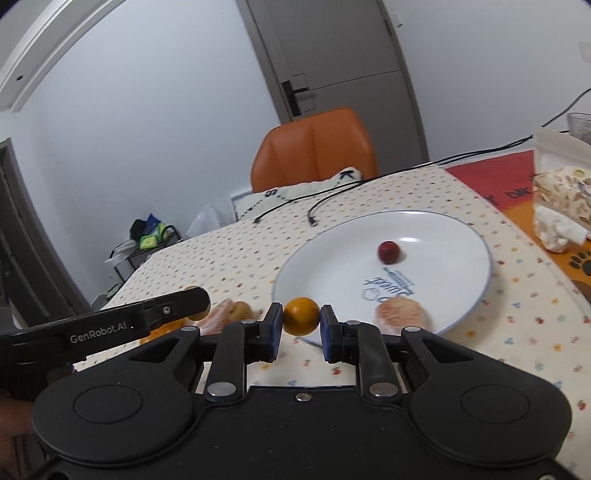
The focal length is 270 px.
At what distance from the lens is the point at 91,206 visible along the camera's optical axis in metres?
1.835

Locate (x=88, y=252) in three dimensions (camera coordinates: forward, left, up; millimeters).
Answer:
(2050, 2065, -88)

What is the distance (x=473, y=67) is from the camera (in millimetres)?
773

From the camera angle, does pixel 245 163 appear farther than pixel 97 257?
No

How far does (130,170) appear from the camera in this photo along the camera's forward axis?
172.0cm

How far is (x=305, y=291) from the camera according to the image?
28.2 cm

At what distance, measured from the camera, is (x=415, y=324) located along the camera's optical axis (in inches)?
6.68

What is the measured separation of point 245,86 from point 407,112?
1.035m

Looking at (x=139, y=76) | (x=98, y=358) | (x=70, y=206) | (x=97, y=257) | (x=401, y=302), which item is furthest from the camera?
(x=97, y=257)

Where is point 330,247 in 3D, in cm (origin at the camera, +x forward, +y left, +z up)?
(32.2, -3.1, -0.4)

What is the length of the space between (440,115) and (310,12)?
1.005m

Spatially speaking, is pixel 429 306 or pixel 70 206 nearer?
pixel 429 306

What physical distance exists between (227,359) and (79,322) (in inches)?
3.50

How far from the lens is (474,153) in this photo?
47.2 cm

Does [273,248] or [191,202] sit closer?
[273,248]

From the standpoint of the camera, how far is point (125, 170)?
1.714 meters

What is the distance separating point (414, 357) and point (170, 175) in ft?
6.600

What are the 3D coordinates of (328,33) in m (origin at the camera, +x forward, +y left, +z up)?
(1.321, -0.147, 1.285)

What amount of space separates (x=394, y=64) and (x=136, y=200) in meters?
2.062

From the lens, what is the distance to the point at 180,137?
163.4cm

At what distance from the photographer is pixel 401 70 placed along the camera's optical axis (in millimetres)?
1415

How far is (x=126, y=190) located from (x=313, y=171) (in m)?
1.633

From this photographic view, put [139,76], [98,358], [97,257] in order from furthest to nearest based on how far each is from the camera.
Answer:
[97,257]
[139,76]
[98,358]
